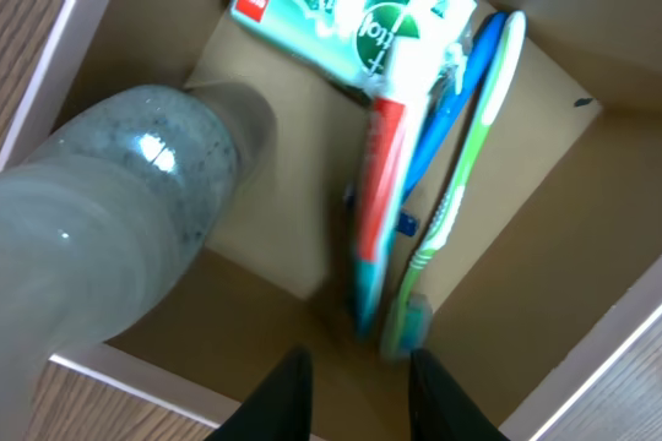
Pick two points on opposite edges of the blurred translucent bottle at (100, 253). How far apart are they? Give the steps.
True size ≈ 4.0 cm
Endpoints: (15, 167), (153, 306)
Size in pixels = √((153 − 15)² + (306 − 167)²) = 196 px
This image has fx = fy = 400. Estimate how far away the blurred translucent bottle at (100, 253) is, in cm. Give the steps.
Depth = focal length × true size / size in pixels = 400 × 4.0 / 196 = 8.2 cm
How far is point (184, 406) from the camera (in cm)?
13.1
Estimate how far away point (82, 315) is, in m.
0.079
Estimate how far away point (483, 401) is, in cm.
17.4
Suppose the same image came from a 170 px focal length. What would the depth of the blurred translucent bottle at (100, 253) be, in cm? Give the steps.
Depth = focal length × true size / size in pixels = 170 × 4.0 / 196 = 3.5 cm
